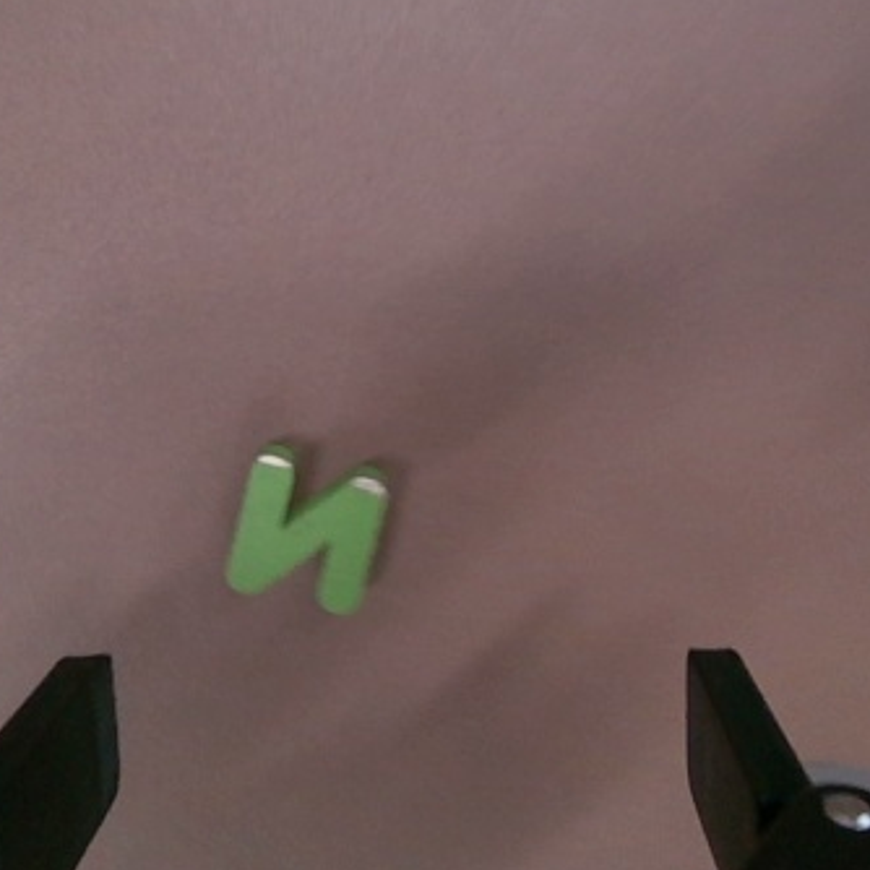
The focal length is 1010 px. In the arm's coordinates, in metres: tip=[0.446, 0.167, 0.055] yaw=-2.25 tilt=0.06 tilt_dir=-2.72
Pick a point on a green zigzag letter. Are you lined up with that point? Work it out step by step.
Green zigzag letter: pixel (337, 524)
Going straight down, the gripper lands at: (401, 531)
Offset right in the picture ≈ -0.014 m
Offset up in the picture ≈ 0.004 m
Picture right, in the arm's axes = (cos(yaw), sin(yaw)) = (cos(-2.25), sin(-2.25)) = (-0.628, -0.778)
Picture up, in the arm's axes = (-sin(yaw), cos(yaw)) = (0.778, -0.628)
Move = offset right · picture right + offset up · picture up = -0.014 · (-0.628, -0.778) + 0.004 · (0.778, -0.628) = (0.012, 0.008) m
Goal = tip + move = (0.446, 0.167) + (0.012, 0.008) = (0.458, 0.175) m
Length of the move = √(0.012² + 0.008²) = 0.014 m
Lined up (within 0.02 m)? 0.014 < 0.02, so yes
